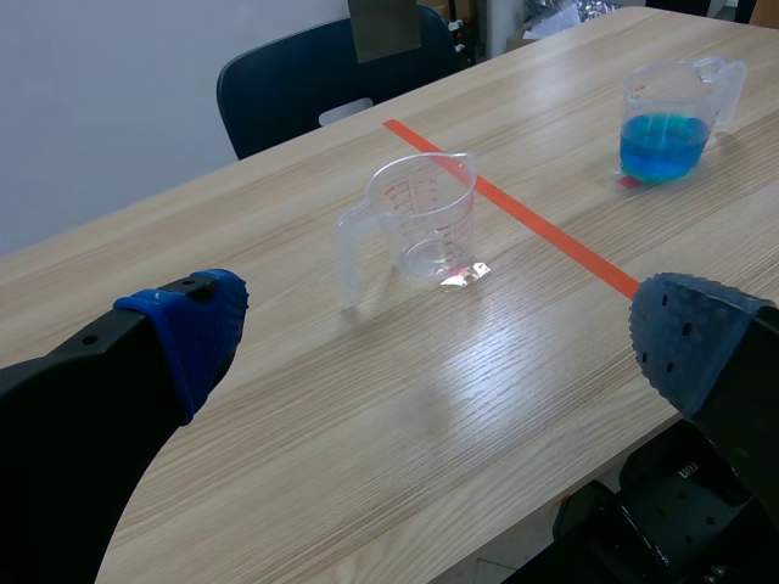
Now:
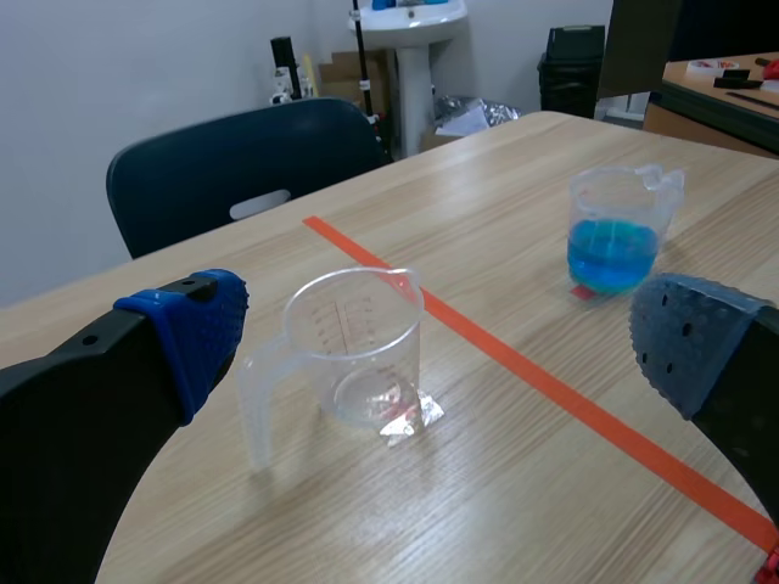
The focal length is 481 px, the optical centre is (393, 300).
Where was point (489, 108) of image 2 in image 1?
[585, 6]
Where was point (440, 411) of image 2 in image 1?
[488, 270]
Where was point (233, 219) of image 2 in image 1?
[321, 125]
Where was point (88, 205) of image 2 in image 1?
[195, 118]
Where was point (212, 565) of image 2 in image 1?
[316, 361]
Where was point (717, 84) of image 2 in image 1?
out of view
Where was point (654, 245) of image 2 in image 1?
[702, 135]
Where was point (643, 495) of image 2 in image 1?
hidden
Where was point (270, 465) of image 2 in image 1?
[356, 304]
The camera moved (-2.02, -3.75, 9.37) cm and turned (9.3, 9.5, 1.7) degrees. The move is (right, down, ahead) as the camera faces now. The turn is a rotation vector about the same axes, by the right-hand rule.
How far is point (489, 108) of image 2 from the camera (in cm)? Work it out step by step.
Match in image 1: (585, 6)
Lens distortion: small
Without the rotation = (585, 6) rotated by (-9.3, -9.5, -1.7) degrees = (480, 111)
Shift in x = 480 - 489 = -9 px, too small to triangulate
Depth ~ 237.4 cm
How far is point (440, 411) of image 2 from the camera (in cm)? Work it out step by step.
Match in image 1: (488, 270)
Lens distortion: small
Without the rotation = (488, 270) rotated by (-9.3, -9.5, -1.7) degrees = (407, 347)
Shift in y = 347 - 411 = -64 px
Pixels from centre = 347 - 300 = 47 px
Depth = (focal length * move down - pixels from centre * move ahead) / shift = (481 * (-3.75) - 47 * 9.37) / (-64) = (-1803.75 - 440.39) / (-64) = -2244.14 / (-64) = 35.1 cm
